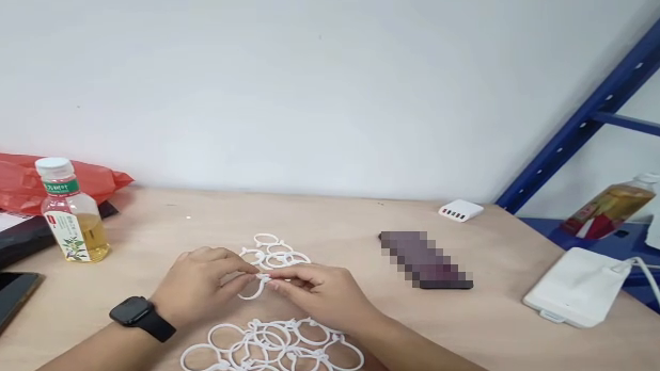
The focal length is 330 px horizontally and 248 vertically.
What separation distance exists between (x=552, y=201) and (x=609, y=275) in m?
0.512

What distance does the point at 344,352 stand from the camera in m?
0.360

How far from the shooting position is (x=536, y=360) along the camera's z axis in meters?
0.444

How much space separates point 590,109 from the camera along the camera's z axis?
0.813m

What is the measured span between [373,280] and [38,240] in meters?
0.522

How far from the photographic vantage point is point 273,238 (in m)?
0.567

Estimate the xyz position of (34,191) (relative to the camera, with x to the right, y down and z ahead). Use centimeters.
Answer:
(-46.0, -0.3, 42.5)

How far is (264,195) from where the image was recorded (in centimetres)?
75.1

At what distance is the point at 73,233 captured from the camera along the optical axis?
0.363m

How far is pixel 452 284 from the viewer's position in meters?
0.539

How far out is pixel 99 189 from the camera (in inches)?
20.40

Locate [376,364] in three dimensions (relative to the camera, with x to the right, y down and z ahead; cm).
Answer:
(5.5, 26.1, 35.7)

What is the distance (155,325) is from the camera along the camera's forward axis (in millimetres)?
264

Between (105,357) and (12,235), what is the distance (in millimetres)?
335

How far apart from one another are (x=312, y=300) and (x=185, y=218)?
35.1cm

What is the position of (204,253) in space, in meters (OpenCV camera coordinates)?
(-0.138, 0.099, 0.348)
